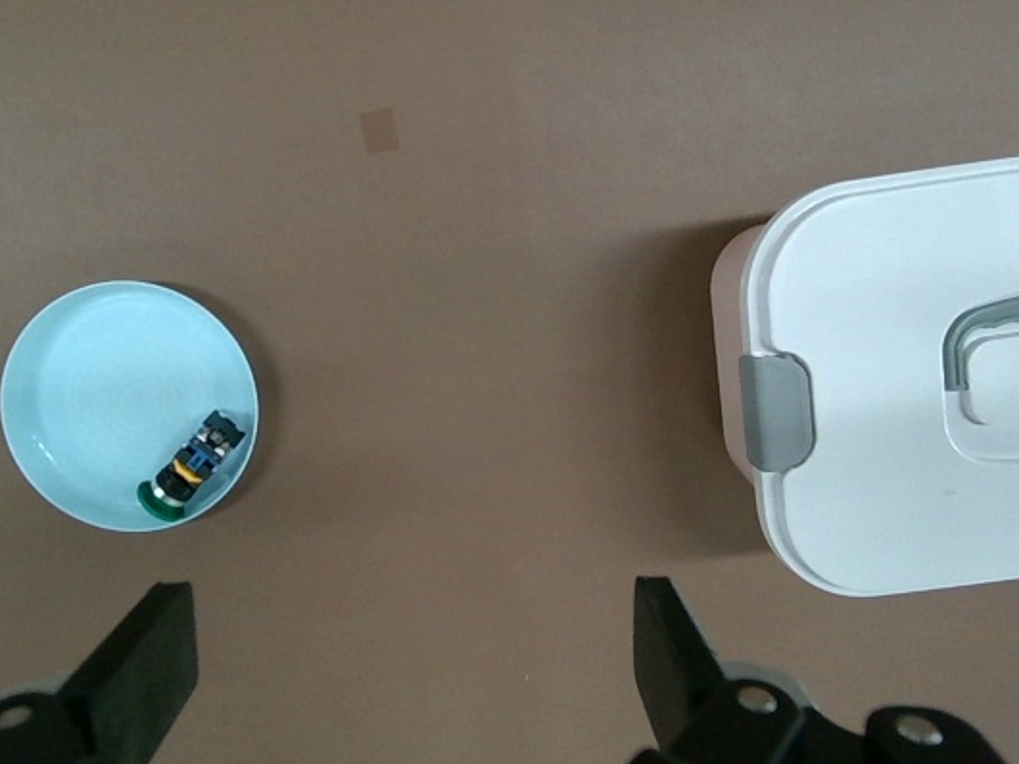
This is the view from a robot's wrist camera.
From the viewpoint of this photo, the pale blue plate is 54.9 cm away.
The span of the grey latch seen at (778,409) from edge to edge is 3.6 cm.
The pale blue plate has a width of 18.8 cm.
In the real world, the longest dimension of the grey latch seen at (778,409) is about 6.5 cm.
